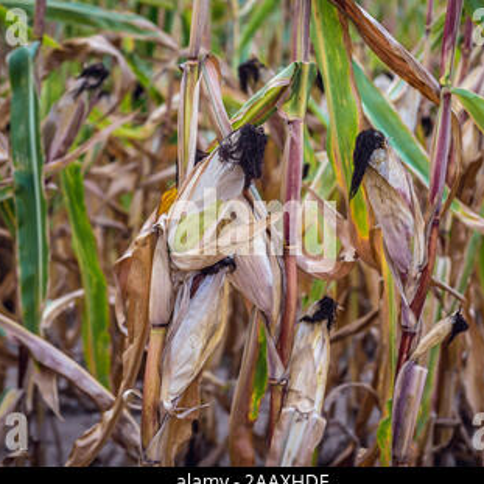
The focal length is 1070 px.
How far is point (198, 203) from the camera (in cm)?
129.3
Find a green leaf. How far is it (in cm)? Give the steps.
Pixel: (27, 187)
Opposite edges: (21, 47), (36, 330)
Apparent span = √((36 - 21)² + (330 - 47)²) = 283 px
Real span ≈ 44.8 cm
Distance = focal length · real span / apparent span = 1070 · 44.8 / 283 = 169.4 cm
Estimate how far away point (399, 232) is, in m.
1.384
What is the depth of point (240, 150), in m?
1.294
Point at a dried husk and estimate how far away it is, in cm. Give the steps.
Pixel: (304, 394)
Opposite edges: (288, 466), (318, 304)
Apparent span = √((318 - 288)² + (466 - 304)²) = 165 px
Real span ≈ 20.9 cm
Distance = focal length · real span / apparent span = 1070 · 20.9 / 165 = 135.5 cm
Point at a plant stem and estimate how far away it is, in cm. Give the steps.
Pixel: (151, 385)
Opposite edges: (147, 447), (156, 327)
Apparent span = √((156 - 147)² + (447 - 327)²) = 120 px
Real span ≈ 15.1 cm
Distance = focal length · real span / apparent span = 1070 · 15.1 / 120 = 134.6 cm
